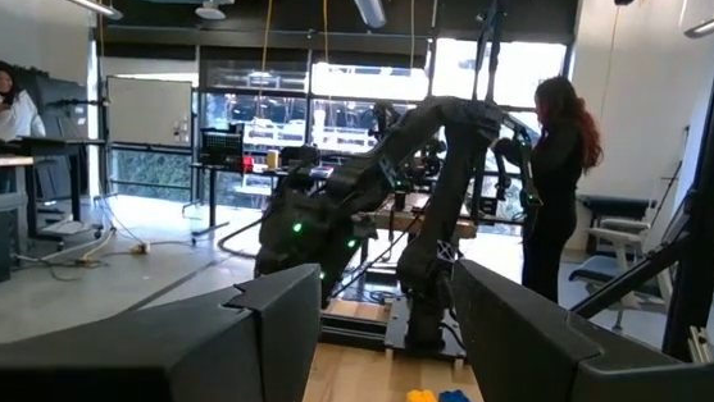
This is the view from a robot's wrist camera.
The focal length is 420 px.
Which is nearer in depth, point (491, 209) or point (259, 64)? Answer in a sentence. The nearer one is point (491, 209).
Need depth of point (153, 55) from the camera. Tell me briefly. Looks like 475 cm.
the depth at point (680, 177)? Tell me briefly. Somewhere near 419 cm.
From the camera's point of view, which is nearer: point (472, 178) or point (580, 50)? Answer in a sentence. Point (472, 178) sits closer.
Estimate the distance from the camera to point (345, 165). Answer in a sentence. The camera is 58 cm from point (345, 165).
